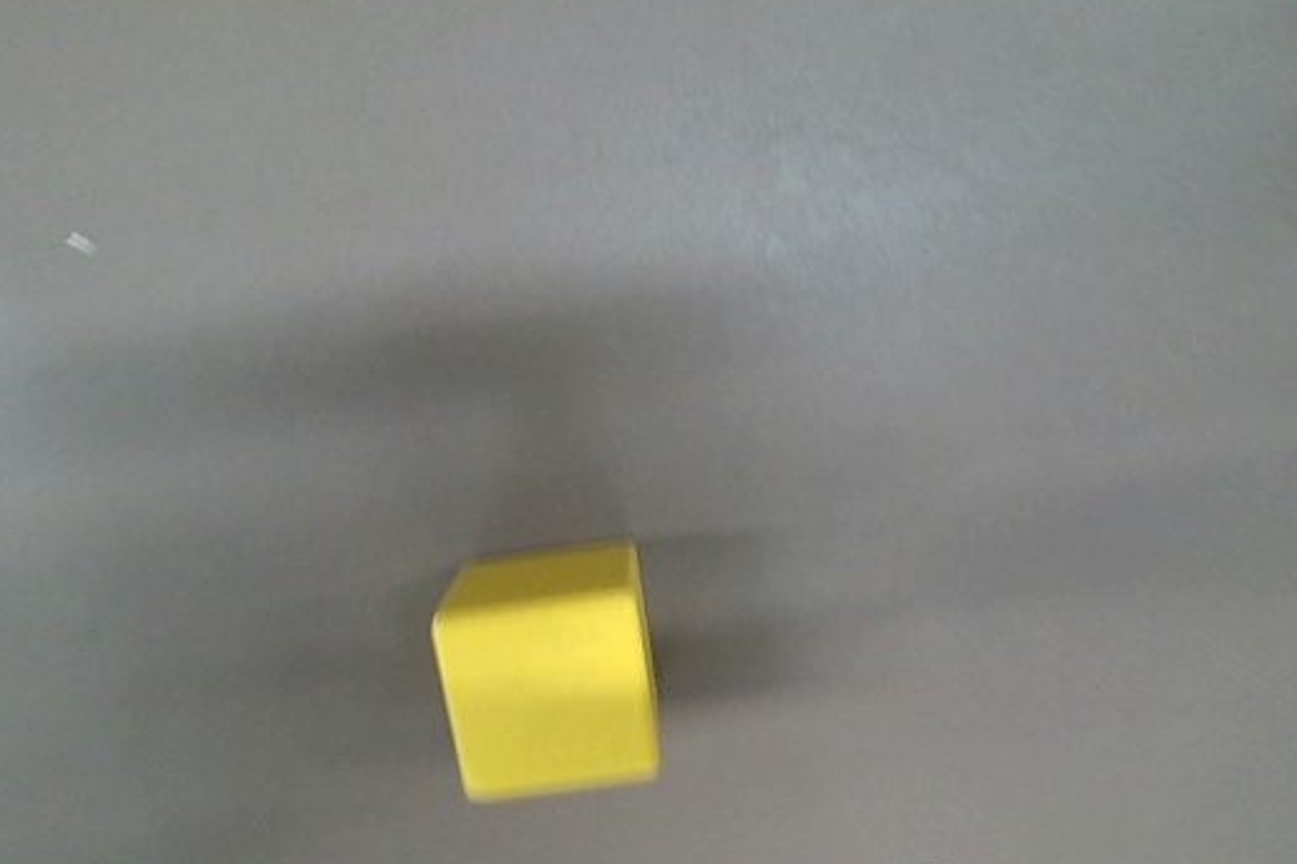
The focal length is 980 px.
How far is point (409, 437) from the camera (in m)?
0.27
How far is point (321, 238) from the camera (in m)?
0.25
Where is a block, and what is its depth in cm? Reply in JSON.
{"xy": [550, 668], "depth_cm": 23.6}
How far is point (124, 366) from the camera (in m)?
0.26
